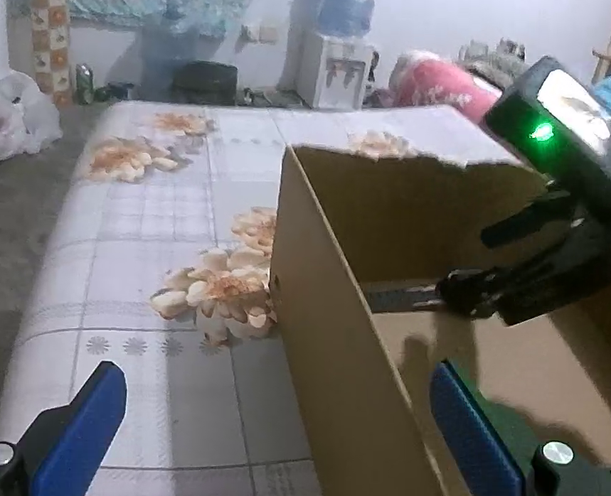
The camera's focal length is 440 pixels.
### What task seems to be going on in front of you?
Placing or picking up something in a box

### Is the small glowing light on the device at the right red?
No, it's green

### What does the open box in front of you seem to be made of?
Cardboard

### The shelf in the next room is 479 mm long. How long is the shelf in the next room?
479 mm

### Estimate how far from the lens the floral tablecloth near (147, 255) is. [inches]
Roughly 12.8 inches.

